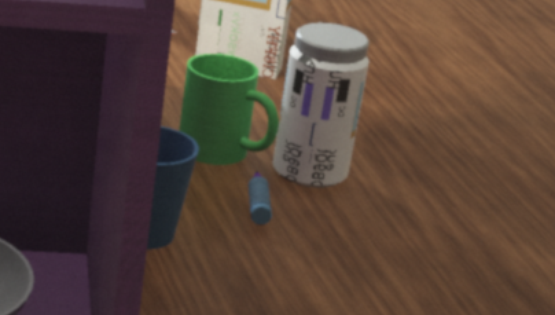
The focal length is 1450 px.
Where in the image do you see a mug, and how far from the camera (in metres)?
(224, 107), 1.368 metres

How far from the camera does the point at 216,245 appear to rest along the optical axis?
4.094 feet

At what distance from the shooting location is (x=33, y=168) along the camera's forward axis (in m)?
1.129

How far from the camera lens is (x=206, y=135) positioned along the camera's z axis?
54.34 inches

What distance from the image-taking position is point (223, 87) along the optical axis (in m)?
1.359

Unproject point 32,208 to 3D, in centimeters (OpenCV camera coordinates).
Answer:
(-19.5, 4.0, 114.4)

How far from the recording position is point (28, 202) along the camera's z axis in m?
1.141

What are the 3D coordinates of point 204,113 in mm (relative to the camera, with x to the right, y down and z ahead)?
(-70, -42, 1372)

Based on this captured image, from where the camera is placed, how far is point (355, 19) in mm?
1825

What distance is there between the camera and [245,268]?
1.218 meters

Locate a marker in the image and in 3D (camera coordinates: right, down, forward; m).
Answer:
(260, 200), at (-0.015, 0.038, 1.297)

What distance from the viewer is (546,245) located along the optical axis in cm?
133.7
